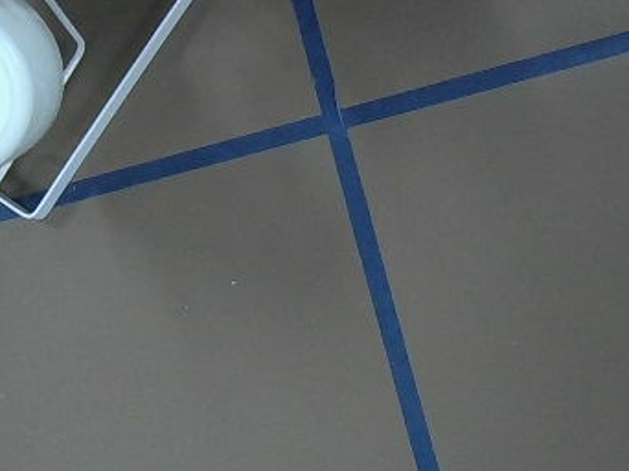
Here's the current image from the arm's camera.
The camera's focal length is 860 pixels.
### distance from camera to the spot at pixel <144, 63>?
41.3 centimetres

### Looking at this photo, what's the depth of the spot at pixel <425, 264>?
41.1 centimetres

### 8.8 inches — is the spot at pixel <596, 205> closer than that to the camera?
no

